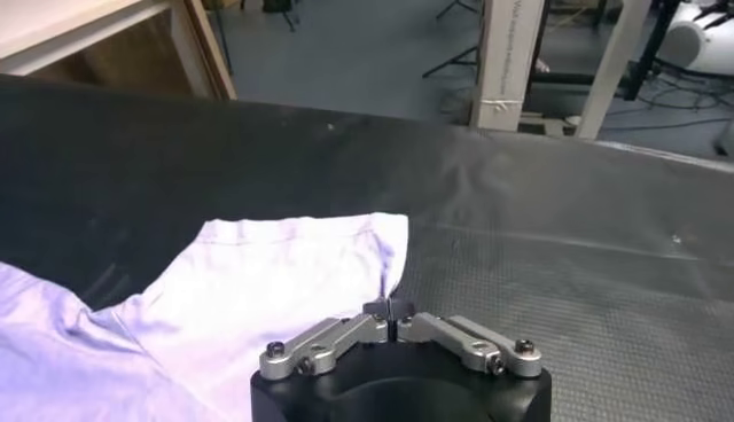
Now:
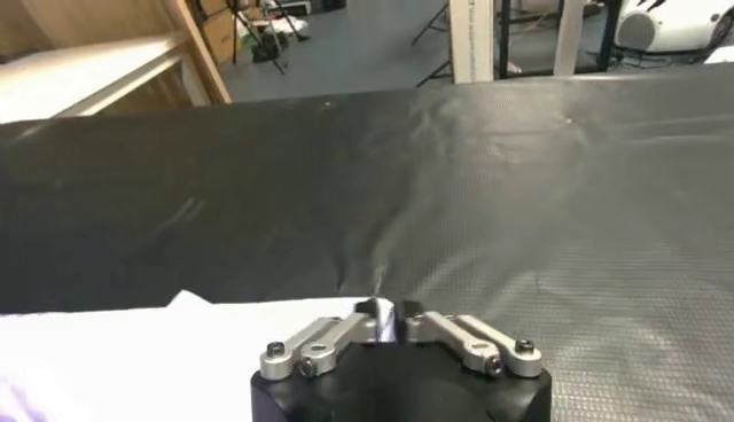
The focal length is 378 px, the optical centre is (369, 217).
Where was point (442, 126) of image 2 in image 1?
[488, 205]
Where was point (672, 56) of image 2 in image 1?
[712, 80]
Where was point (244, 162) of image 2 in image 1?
[204, 208]
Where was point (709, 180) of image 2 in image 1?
out of view
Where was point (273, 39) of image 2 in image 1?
out of view
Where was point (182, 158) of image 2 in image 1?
[124, 180]
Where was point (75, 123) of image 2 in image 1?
[6, 84]
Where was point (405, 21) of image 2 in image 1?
out of view
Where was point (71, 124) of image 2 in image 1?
[1, 85]
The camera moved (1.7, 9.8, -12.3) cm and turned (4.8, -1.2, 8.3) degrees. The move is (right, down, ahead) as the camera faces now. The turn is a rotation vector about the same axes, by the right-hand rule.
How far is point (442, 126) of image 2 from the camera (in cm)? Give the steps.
Same point in image 1: (488, 205)
Lens distortion: small
With the camera's turn undone = (488, 205) rotated by (-4.8, 1.2, -8.3) degrees = (496, 219)
Parallax in y = 219 - 126 = 93 px
Pixels from centre = 219 - 217 = 2 px
Depth = (focal length * move down - pixels from centre * move ahead) / parallax = (378 * 9.8 - 2 * (-12.3)) / 93 = (3704.4 - (-24.6)) / 93 = 3729 / 93 = 40.1 cm
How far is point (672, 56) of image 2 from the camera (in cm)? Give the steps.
Same point in image 1: (712, 80)
Lens distortion: small
With the camera's turn undone = (712, 80) rotated by (-4.8, 1.2, -8.3) degrees = (694, 65)
Parallax in x = 694 - 672 = 22 px
Pixels from centre = 694 - 369 = 325 px
Depth = (focal length * move right - pixels from centre * move ahead) / parallax = (378 * 1.7 - 325 * (-12.3)) / 22 = (642.6 - (-3997.5)) / 22 = 4640.1 / 22 = 210.9 cm
